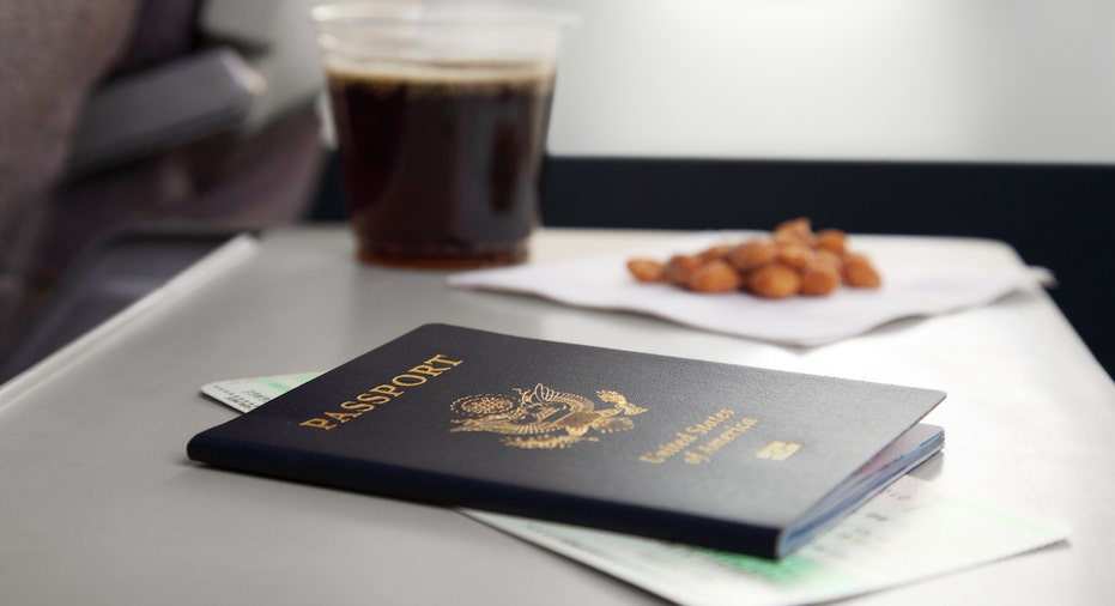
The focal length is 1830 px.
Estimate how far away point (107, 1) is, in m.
0.630
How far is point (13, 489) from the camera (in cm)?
36.8
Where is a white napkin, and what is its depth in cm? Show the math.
Location: (753, 310)
Edge pixels: (447, 282), (1046, 282)
Size in pixels = 1046 - 447 = 599 px
Physical size ≈ 16.7 cm
Depth = focal length * physical size / size in pixels = 1830 * 16.7 / 599 = 51.0 cm
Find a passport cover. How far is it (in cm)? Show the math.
Location: (588, 438)
Edge pixels: (193, 438), (929, 450)
Size in pixels = sqrt((929 - 193)^2 + (450 - 438)^2) = 736 px
Physical size ≈ 14.9 cm
Depth = focal length * physical size / size in pixels = 1830 * 14.9 / 736 = 37.0 cm
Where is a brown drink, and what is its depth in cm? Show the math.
Location: (442, 159)
Edge pixels: (344, 159), (540, 159)
Size in pixels = 540 - 344 = 196 px
Physical size ≈ 5.8 cm
Depth = focal length * physical size / size in pixels = 1830 * 5.8 / 196 = 54.2 cm
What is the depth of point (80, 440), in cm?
39.2
